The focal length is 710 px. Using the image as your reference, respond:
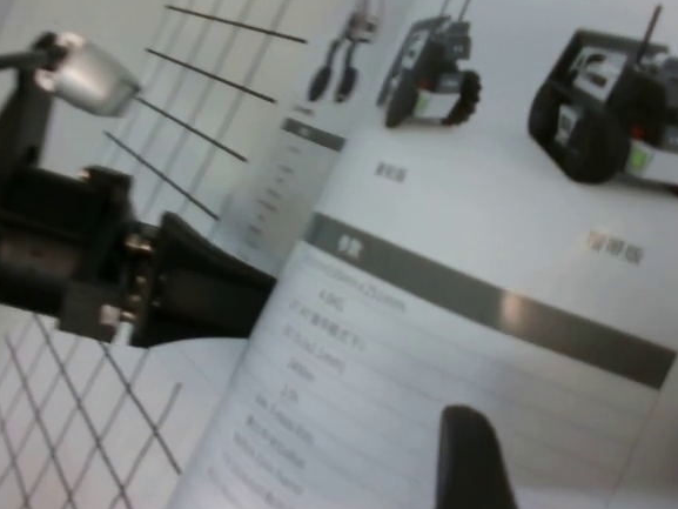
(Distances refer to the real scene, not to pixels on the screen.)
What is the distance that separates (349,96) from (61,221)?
7.33 inches

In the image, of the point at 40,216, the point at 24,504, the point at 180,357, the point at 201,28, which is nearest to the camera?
the point at 40,216

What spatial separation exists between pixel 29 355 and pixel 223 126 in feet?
0.85

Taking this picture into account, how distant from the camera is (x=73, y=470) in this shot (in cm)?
46.6

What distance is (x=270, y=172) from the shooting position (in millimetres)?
438

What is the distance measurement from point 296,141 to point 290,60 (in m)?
0.08

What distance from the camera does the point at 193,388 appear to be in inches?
15.68

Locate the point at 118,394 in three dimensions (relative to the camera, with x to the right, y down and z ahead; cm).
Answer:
(-14.4, 9.1, 46.3)

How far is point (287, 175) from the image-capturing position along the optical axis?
41.6 centimetres

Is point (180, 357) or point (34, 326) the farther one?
point (34, 326)

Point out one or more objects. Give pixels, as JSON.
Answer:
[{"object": "page", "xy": [480, 261]}]

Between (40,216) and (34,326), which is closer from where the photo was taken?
(40,216)

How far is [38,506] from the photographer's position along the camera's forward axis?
0.48m

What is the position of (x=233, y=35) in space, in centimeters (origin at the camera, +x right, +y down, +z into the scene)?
(-8.1, -16.7, 54.9)

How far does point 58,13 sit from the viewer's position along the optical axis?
697 millimetres

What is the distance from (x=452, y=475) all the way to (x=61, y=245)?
0.693 feet

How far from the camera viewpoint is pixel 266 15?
0.52 metres

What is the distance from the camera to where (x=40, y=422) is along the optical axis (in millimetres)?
527
